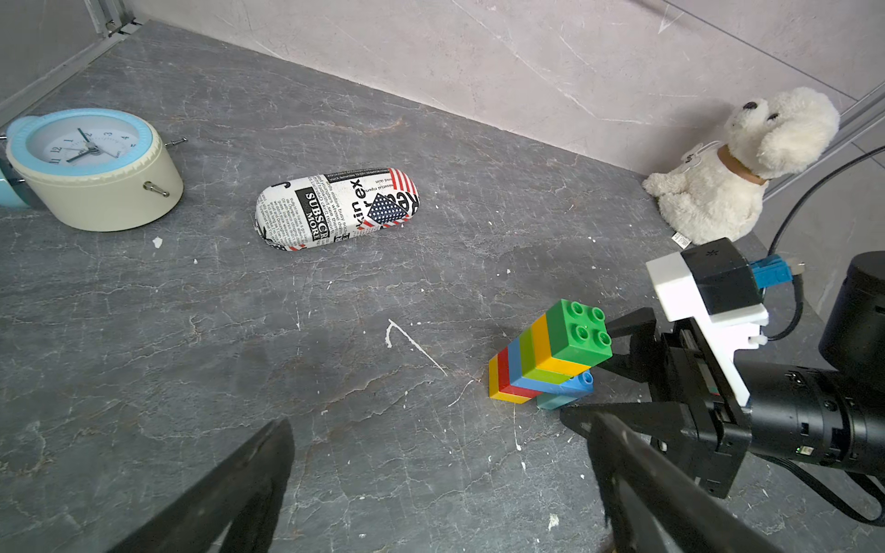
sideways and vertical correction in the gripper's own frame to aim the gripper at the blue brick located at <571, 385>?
4.0 inches to the right and 3.9 inches down
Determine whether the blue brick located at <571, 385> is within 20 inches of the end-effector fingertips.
yes
